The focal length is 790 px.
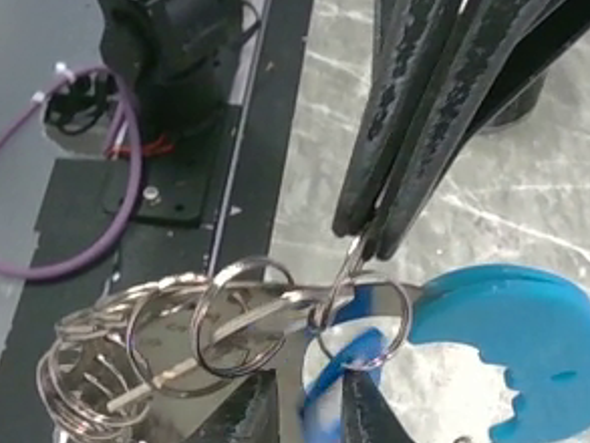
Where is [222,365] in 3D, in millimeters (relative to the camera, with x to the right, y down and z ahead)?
(-14, 27, 149)

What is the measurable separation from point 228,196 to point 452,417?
0.747 ft

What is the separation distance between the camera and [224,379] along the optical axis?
150 millimetres

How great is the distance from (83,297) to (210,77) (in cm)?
17.9

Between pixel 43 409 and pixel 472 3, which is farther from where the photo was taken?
pixel 43 409

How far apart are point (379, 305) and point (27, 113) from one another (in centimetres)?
54.0

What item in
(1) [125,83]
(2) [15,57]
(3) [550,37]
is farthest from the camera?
(2) [15,57]

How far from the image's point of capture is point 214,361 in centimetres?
14.9

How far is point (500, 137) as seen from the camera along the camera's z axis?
0.61 meters

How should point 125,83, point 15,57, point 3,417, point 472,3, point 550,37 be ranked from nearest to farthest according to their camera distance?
point 472,3, point 550,37, point 3,417, point 125,83, point 15,57

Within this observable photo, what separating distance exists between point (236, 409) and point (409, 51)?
0.06 meters

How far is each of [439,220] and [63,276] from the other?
263 millimetres

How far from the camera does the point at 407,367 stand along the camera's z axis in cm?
49.9

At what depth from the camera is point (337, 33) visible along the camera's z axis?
2.224 ft

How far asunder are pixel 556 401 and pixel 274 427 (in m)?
0.06

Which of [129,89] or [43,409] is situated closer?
[43,409]

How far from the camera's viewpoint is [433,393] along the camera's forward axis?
0.49 meters

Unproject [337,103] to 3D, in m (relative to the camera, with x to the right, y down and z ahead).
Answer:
(0.034, -0.091, 0.633)

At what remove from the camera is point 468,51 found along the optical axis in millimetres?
119

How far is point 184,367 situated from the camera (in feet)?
0.50

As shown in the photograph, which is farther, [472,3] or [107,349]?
[107,349]

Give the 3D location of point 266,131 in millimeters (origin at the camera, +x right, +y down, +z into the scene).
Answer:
(-21, -68, 621)

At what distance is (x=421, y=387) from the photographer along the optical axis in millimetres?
492
